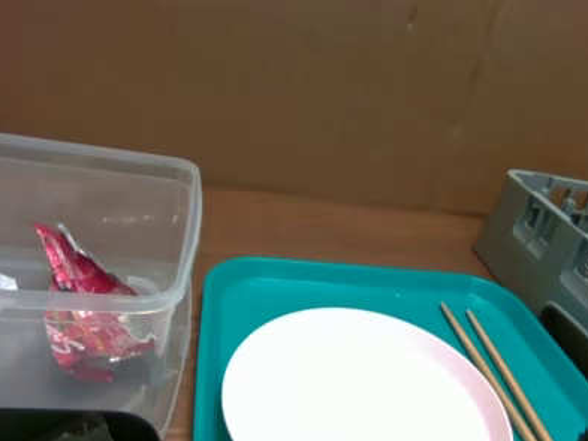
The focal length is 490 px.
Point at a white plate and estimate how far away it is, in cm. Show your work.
Position in the image: (370, 431)
Edges: (226, 422), (507, 422)
Size in pixels = 507 - 226 = 281 px
Actual size ≈ 18.2 cm
Depth = focal length × actual size / size in pixels = 490 × 18.2 / 281 = 31.7 cm
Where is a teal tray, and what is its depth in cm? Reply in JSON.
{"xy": [258, 289], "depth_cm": 42.2}
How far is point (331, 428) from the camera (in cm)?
30.5
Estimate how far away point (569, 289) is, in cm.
44.8
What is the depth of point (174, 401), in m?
0.298
